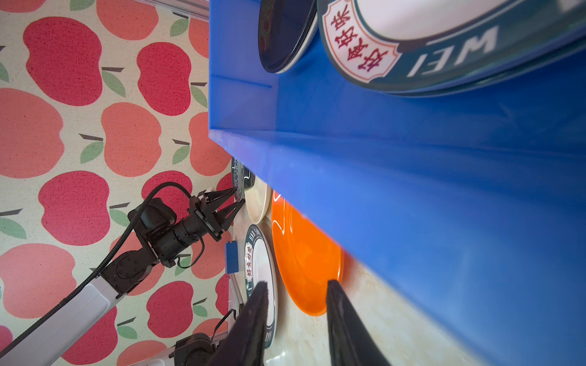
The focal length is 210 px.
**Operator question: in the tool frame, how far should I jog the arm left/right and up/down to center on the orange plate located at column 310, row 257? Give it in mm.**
You'd move 17 mm right and 85 mm down.

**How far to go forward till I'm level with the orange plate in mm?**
Roughly 98 mm ahead of the tips.

